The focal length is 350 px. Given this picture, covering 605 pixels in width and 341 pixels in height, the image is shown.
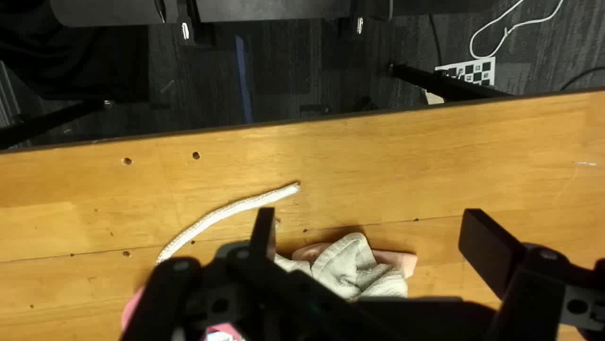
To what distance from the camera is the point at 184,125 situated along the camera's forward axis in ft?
4.31

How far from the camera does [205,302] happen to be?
4.33 inches

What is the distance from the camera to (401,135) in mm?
399

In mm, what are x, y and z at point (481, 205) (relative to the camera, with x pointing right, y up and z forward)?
(225, -42, 439)

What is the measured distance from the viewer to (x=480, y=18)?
1.21m

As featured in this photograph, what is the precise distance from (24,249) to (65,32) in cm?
94.5

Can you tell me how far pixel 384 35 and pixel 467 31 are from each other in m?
0.29

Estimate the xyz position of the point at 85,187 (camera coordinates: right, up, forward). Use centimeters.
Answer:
(-26.2, -1.8, 41.6)

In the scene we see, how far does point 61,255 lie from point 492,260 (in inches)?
20.01

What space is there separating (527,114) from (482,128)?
0.166 ft

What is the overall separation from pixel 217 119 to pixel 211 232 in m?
0.93

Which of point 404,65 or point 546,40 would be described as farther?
point 546,40

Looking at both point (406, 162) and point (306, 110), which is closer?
point (406, 162)

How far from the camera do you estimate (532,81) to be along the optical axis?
4.316 feet

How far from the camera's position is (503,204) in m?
0.44

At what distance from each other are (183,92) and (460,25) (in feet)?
3.32

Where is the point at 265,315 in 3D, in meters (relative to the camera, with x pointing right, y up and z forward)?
(-0.011, -0.040, 0.096)

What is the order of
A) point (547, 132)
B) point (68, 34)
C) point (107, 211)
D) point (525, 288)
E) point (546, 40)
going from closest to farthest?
point (525, 288), point (547, 132), point (107, 211), point (68, 34), point (546, 40)

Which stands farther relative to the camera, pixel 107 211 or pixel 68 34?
pixel 68 34

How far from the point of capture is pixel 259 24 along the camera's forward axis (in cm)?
118.2

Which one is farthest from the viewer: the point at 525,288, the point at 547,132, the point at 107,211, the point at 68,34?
the point at 68,34

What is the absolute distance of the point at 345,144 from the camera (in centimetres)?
40.2

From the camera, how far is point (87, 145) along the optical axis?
0.40 m
